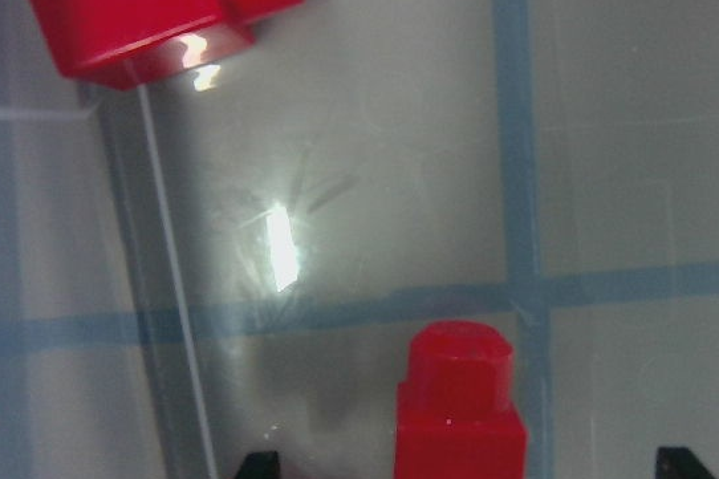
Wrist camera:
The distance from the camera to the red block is fifteen centimetres.
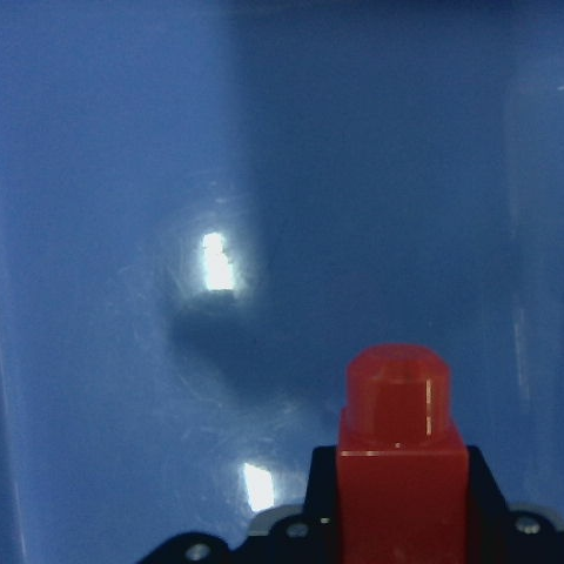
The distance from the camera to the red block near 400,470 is thirteen centimetres.
